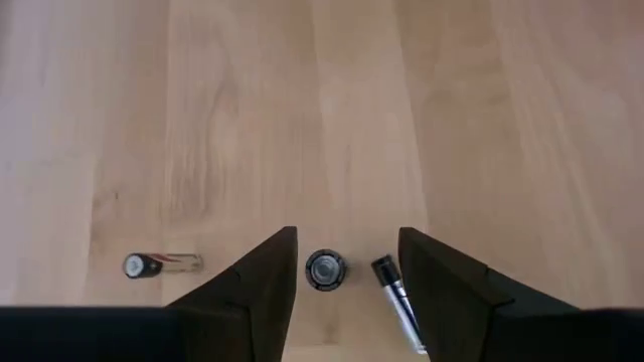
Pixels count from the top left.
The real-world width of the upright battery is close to 1.4 cm.
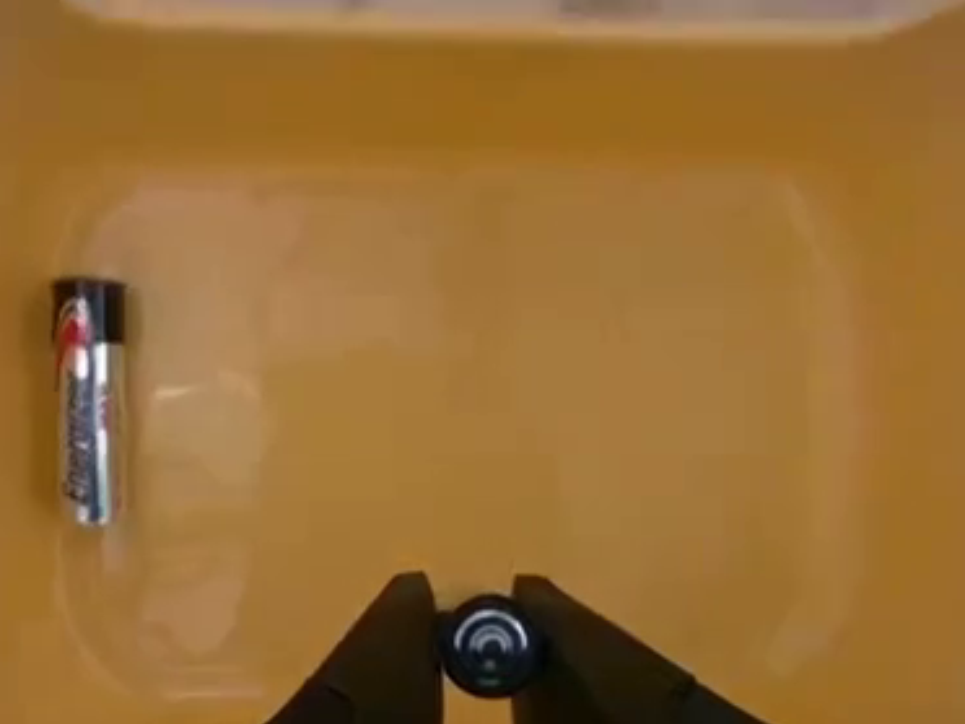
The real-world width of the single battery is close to 1.1 cm.
